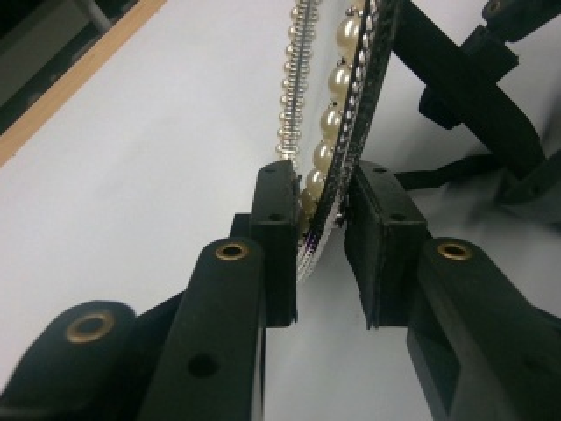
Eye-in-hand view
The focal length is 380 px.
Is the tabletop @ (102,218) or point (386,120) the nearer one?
Point (386,120).

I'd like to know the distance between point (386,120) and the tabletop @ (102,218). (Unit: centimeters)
About 19.1 cm.

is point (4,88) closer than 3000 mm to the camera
Yes.

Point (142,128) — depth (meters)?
About 0.298 m.

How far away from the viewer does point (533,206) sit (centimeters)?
About 12.5 cm.

